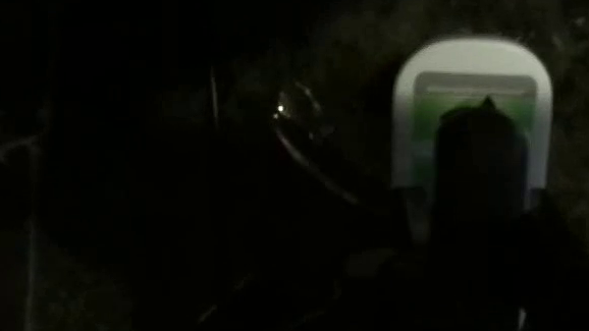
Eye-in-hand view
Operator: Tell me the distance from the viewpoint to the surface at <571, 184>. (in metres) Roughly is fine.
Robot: 0.21 m
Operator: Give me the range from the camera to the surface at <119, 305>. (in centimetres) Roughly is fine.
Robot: 29 cm
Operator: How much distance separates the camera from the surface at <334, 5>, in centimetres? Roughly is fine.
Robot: 23 cm
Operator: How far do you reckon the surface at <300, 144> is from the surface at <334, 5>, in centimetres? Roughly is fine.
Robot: 5 cm
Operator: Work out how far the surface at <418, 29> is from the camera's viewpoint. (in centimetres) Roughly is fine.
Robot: 22 cm
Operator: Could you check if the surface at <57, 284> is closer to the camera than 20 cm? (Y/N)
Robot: N
